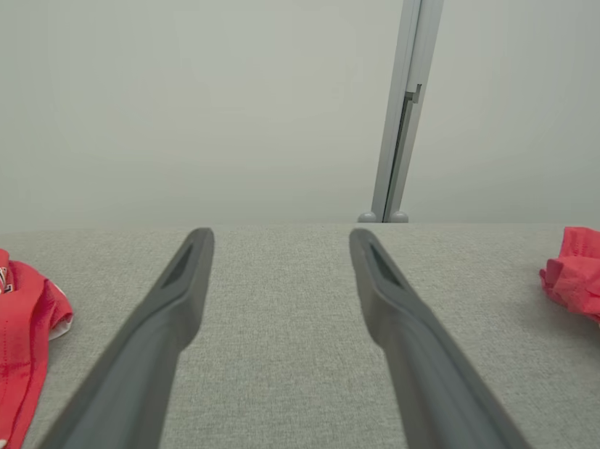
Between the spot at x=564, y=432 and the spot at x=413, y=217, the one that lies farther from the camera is the spot at x=413, y=217.
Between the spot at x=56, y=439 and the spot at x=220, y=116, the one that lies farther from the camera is the spot at x=220, y=116.
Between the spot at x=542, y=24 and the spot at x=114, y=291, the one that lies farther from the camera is the spot at x=542, y=24.
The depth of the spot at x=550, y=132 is 70 cm.
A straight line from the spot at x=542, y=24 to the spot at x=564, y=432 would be 67 cm long.
